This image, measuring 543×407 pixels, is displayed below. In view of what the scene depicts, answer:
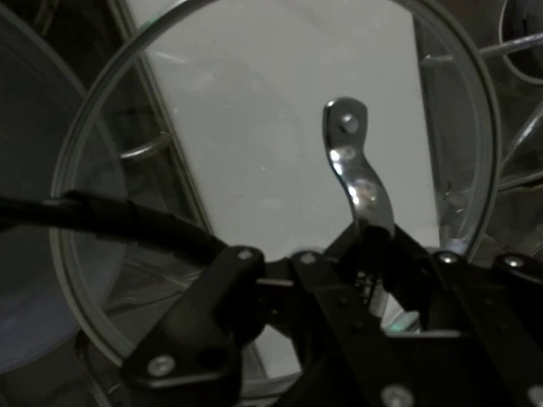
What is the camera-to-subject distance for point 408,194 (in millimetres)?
316

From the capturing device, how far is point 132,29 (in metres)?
0.253

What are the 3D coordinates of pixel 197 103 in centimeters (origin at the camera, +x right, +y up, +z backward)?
(-4.8, 6.5, -27.4)

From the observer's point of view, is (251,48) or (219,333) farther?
(251,48)

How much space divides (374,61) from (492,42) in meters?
0.090

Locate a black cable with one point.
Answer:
(141,226)

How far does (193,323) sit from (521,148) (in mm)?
308

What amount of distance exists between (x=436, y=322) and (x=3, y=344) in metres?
0.237

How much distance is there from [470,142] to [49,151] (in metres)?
0.283

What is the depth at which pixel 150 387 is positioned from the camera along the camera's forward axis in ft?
0.260

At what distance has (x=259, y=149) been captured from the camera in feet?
0.950

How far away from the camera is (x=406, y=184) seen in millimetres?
313

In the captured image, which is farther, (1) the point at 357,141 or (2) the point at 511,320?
(1) the point at 357,141

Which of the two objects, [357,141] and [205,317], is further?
[357,141]

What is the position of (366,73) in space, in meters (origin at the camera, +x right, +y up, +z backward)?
(0.065, 0.089, -0.280)

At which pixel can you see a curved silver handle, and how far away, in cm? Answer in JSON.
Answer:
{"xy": [364, 187], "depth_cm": 14.7}

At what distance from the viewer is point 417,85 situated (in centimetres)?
28.8

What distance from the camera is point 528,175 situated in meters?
0.320

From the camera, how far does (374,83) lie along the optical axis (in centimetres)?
28.4
